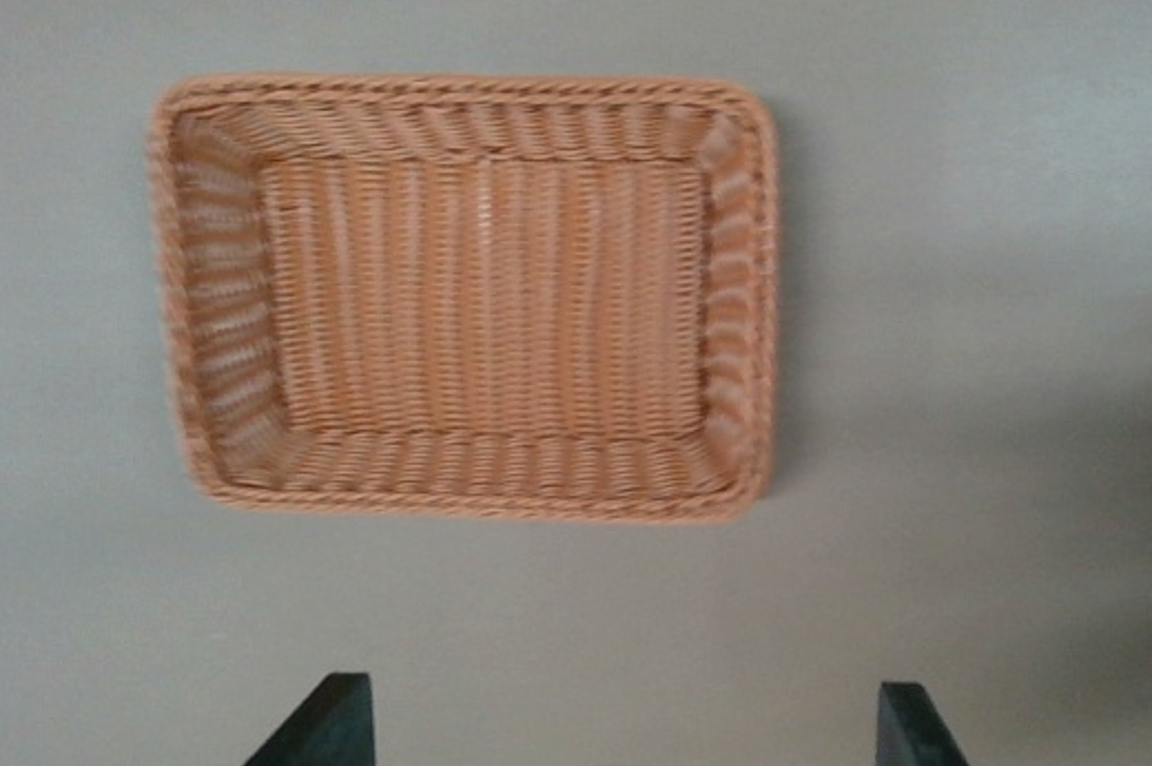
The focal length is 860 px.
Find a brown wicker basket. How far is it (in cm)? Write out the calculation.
Location: (468, 295)
Endpoints: (165, 293), (774, 301)
Span in the image = sqrt((774 - 165)**2 + (301 - 293)**2) = 609 px
Physical span ~ 34.8 cm
Depth = focal length * physical span / span in the image = 860 * 34.8 / 609 = 49.1 cm
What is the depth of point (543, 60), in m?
0.52
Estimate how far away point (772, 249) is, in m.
0.47
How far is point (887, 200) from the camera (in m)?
0.52
